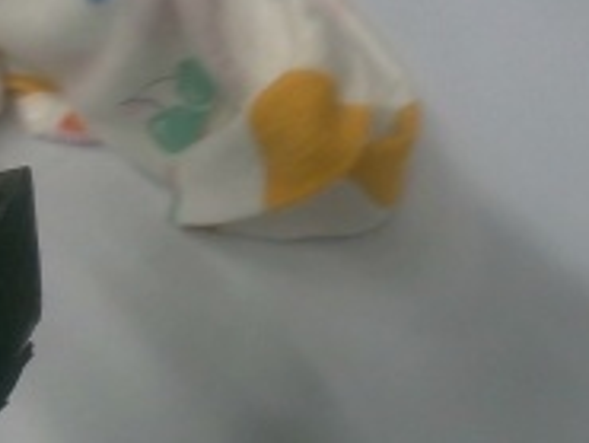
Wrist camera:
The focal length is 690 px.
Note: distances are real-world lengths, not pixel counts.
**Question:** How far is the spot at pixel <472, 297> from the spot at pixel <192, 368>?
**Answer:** 0.066 m.

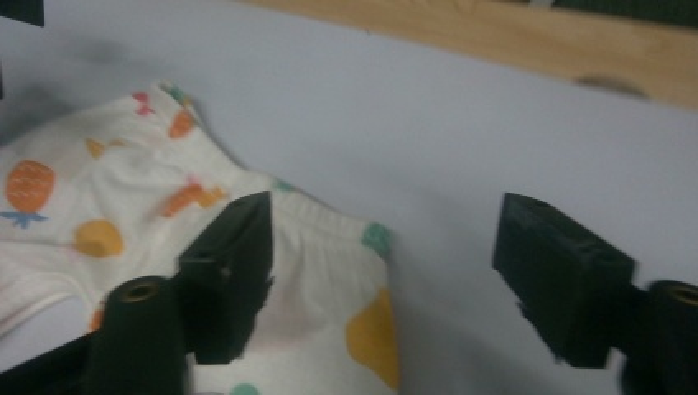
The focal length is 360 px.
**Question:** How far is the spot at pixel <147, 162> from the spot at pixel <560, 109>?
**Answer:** 0.228 m.

